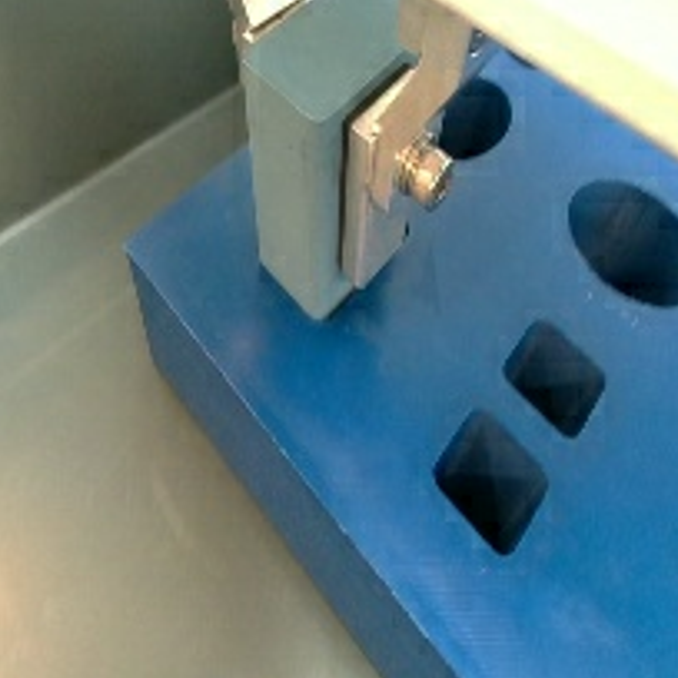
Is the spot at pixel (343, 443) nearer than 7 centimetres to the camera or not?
nope

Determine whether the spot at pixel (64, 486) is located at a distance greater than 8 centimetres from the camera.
yep

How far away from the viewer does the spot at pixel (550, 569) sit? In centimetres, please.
12.7

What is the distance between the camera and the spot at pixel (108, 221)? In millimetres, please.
219

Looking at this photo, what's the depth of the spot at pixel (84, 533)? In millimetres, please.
164

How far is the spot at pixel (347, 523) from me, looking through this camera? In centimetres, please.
12.9

